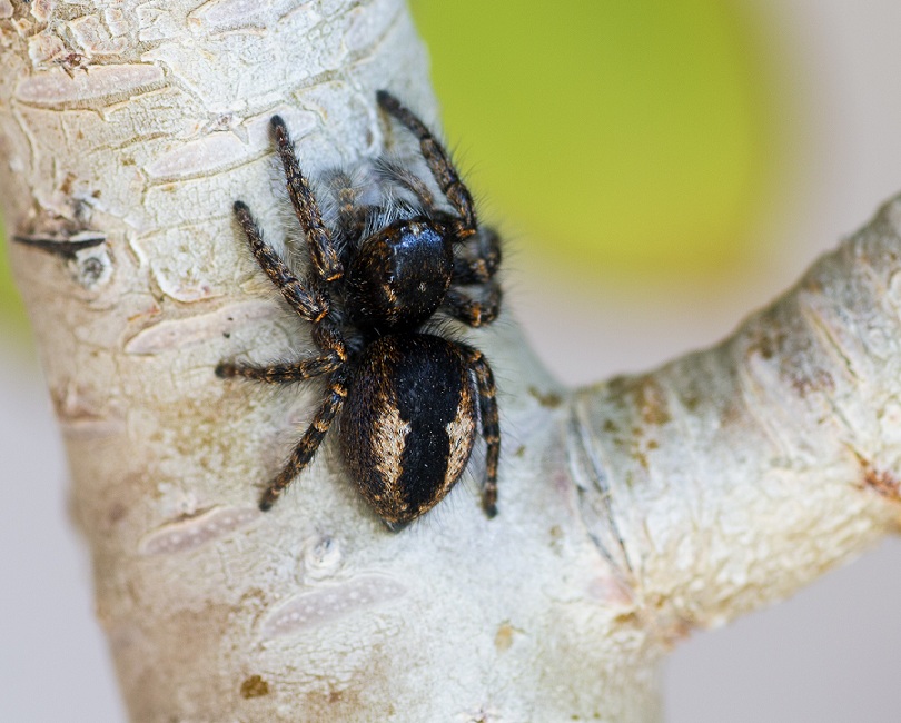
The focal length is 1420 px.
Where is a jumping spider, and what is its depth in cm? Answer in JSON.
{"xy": [389, 324], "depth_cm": 4.6}
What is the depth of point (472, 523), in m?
0.04
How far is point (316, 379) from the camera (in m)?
0.04
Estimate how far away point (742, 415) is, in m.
0.04
